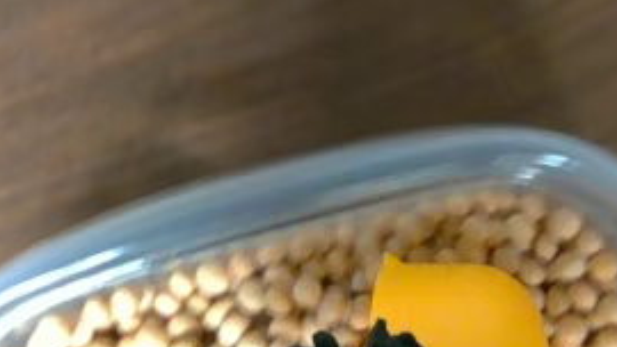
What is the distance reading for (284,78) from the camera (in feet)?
0.710

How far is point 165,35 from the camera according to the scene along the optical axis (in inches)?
8.61

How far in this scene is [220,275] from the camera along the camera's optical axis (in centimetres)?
16.0

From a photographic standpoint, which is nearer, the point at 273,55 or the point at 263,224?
the point at 263,224

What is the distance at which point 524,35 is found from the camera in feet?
0.708

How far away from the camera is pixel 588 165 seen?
14.2 centimetres

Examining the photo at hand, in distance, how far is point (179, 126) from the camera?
21.6 centimetres

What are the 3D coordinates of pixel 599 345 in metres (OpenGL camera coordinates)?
(0.062, -0.037, -0.156)

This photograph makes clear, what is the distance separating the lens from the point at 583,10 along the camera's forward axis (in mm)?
216

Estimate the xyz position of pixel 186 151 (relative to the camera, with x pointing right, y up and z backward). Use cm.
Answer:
(-3.5, 0.6, -21.5)

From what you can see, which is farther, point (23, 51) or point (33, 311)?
point (23, 51)

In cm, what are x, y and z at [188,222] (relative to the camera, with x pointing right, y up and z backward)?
(-2.3, -0.9, -14.4)

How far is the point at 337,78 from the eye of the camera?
0.216 m

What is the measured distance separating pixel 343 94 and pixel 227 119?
3.5 centimetres

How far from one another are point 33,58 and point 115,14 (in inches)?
1.06

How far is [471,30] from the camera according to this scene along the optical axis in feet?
0.710

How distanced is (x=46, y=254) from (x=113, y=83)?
0.087m

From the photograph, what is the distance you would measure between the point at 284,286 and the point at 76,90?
9.8 cm

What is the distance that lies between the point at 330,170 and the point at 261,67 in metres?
0.082

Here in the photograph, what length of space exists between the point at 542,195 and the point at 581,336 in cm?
3.2
